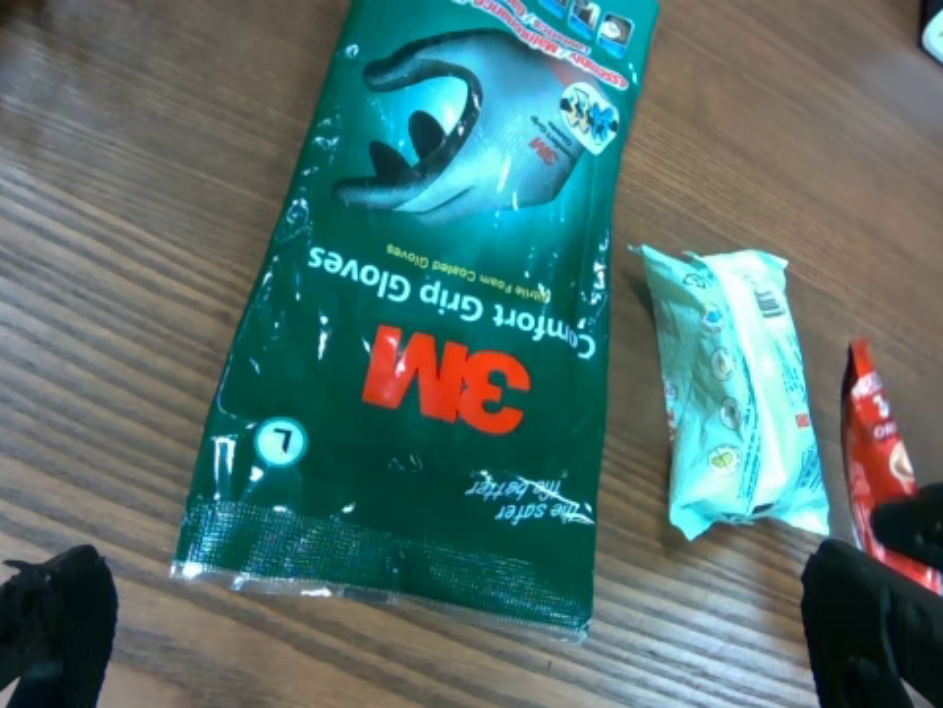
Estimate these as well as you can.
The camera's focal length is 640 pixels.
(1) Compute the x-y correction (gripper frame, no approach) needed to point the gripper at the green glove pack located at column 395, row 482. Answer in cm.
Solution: left: 2.5 centimeters / down: 5.9 centimeters
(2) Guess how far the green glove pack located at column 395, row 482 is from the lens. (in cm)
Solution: 21.2 centimeters
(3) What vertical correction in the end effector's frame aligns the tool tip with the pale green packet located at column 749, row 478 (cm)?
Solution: down: 7.9 centimeters
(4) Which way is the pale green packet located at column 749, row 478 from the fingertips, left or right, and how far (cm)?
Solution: right: 10.8 centimeters
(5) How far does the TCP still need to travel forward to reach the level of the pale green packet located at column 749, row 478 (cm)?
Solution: 13.0 centimeters
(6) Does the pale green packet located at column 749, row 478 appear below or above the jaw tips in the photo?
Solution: above
